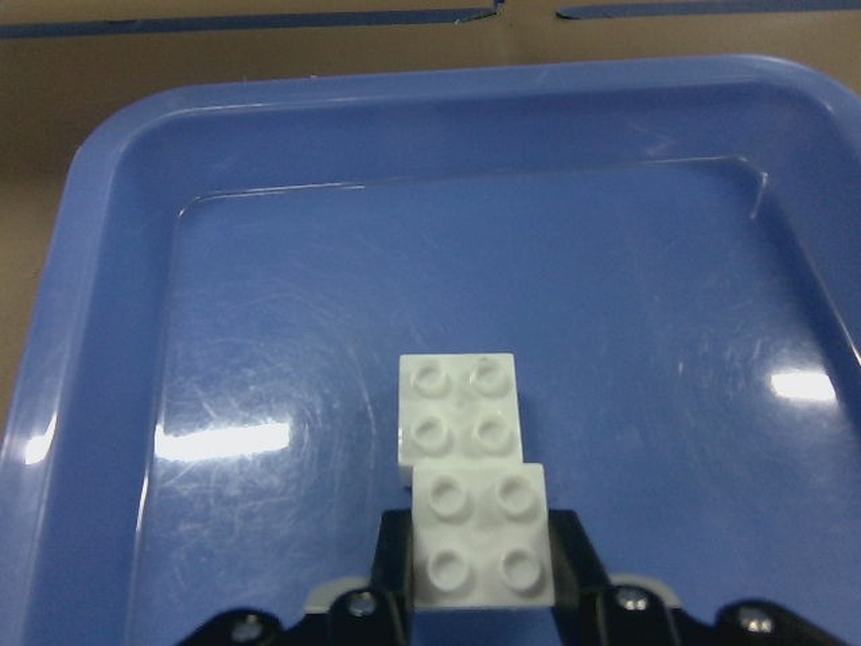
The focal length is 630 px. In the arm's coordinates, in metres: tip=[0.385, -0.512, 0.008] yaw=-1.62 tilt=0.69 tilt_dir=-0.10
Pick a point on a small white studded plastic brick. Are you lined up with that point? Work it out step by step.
Small white studded plastic brick: pixel (479, 517)
Spot straight below the gripper: (479, 548)
Gap right in the picture ~ -0.001 m
Gap up in the picture ~ 0.003 m
Picture right, in the arm's axes = (cos(yaw), sin(yaw)) = (cos(-1.62), sin(-1.62)) = (-0.049, -0.999)
Picture up, in the arm's axes = (-sin(yaw), cos(yaw)) = (0.999, -0.049)
Move = gap right * picture right + gap up * picture up = -0.001 * (-0.049, -0.999) + 0.003 * (0.999, -0.049) = (0.003, 0.001) m
Target = tip + move = (0.385, -0.512) + (0.003, 0.001) = (0.388, -0.511) m
Distance to move = sqrt(0.003**2 + 0.001**2) = 0.003 m
Lined up (within 0.02 m)? 0.003 < 0.02, so yes
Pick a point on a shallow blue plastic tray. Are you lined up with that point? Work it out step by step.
Shallow blue plastic tray: pixel (638, 228)
Spot straight below the gripper: (479, 548)
Gap right in the picture ~ 0.065 m
Gap up in the picture ~ 0.111 m
Picture right, in the arm's axes = (cos(yaw), sin(yaw)) = (cos(-1.62), sin(-1.62)) = (-0.049, -0.999)
Picture up, in the arm's axes = (-sin(yaw), cos(yaw)) = (0.999, -0.049)
Move = gap right * picture right + gap up * picture up = 0.065 * (-0.049, -0.999) + 0.111 * (0.999, -0.049) = (0.108, -0.070) m
Target = tip + move = (0.385, -0.512) + (0.108, -0.070) = (0.493, -0.582) m
Distance to move = sqrt(0.108**2 + (-0.070)**2) = 0.129 m
Lined up (within 0.02 m)? 0.129 >= 0.02, so no
